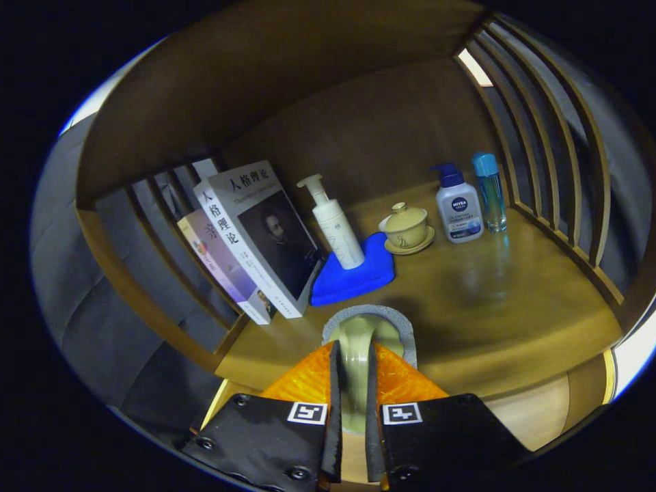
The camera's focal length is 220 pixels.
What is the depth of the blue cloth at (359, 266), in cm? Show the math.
True span ~ 12.9 cm
Opposite edges: (314, 282), (391, 256)
Apparent span = sqrt((391 - 314)**2 + (282 - 256)**2) = 81 px
Depth = focal length * true span / apparent span = 220 * 12.9 / 81 = 35.0 cm
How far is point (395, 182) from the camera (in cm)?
38.0
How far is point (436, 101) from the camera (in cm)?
27.3
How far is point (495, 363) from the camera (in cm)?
14.8
